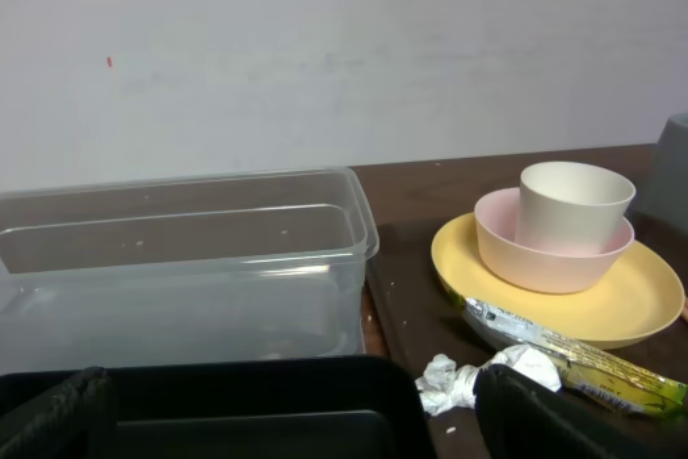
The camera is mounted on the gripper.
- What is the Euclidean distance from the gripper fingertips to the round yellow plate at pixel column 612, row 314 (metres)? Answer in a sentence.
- The fingertips are 0.332 meters from the round yellow plate.
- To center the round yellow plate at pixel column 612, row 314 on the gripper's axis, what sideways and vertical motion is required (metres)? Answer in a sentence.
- The alignment correction needed for the round yellow plate at pixel column 612, row 314 in the gripper's frame is 0.242 meters to the right and 0.121 meters down.
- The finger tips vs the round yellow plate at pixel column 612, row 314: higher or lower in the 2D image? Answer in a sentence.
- The finger tips are lower in the 2D image.
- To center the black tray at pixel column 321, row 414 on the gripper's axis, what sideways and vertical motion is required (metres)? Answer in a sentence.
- The sideways and vertical offset from the gripper's axis to the black tray at pixel column 321, row 414 is 0.018 meters to the right and 0.146 meters down.
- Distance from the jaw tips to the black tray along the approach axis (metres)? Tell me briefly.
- Close to 0.121 meters.
